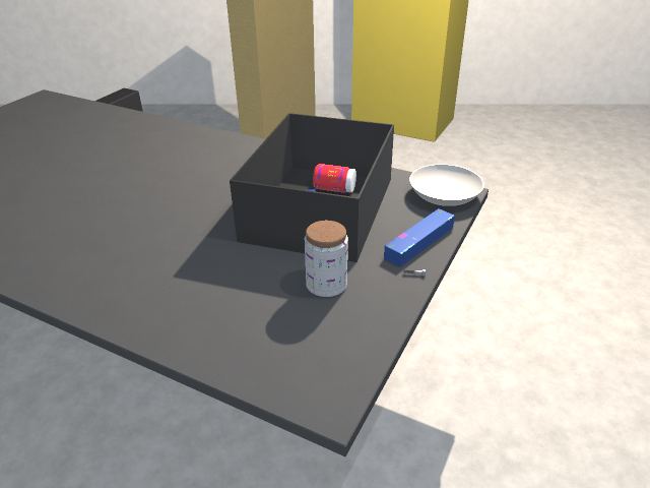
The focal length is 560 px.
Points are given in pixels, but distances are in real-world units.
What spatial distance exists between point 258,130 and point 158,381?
1203 mm

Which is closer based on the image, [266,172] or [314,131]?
[266,172]

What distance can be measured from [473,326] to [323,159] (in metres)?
0.914

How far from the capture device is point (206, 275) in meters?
1.263

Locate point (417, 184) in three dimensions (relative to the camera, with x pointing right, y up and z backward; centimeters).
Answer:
(25.5, 16.3, -154.3)

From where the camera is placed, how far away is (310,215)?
1.256m

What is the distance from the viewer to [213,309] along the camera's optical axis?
1169 mm

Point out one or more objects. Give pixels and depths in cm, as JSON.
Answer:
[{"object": "box", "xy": [418, 237], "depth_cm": 130.7}, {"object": "bowl", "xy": [446, 184], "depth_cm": 156.9}, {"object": "jar", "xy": [326, 258], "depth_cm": 113.0}]

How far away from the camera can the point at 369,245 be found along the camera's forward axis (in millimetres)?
1348

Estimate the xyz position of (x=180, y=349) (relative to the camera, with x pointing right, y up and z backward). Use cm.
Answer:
(-27.8, -20.2, -107.9)

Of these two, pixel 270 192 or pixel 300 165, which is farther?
pixel 300 165

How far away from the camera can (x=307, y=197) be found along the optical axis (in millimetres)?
1232

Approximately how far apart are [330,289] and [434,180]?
56.4cm

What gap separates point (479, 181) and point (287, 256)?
1.886ft

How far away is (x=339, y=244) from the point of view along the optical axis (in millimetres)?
1127

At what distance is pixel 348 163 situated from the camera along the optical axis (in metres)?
1.607

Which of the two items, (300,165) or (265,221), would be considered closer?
(265,221)

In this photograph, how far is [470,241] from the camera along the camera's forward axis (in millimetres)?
2535
